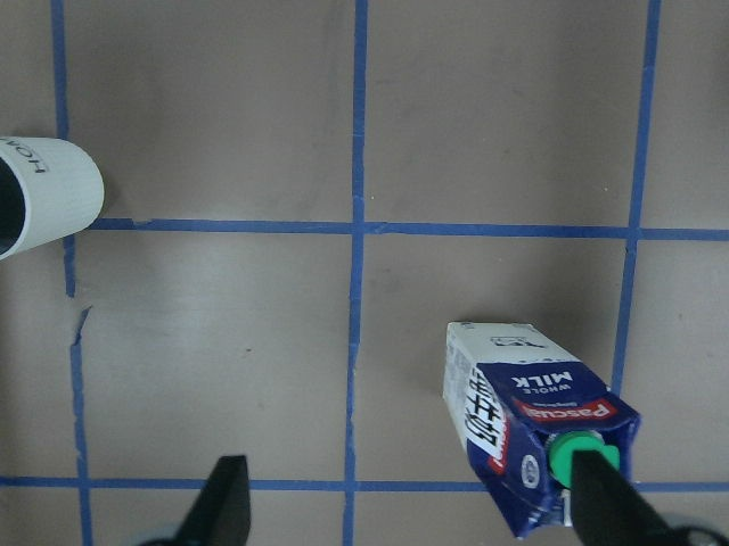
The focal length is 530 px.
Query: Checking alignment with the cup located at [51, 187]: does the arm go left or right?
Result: left
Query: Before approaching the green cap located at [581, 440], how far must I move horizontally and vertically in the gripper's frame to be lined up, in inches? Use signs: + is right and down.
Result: (4.0, 1.8)
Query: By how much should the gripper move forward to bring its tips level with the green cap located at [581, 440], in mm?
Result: 117
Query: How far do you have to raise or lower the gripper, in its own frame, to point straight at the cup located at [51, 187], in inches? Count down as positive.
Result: -3.7
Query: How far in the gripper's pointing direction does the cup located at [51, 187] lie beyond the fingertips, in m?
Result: 0.210
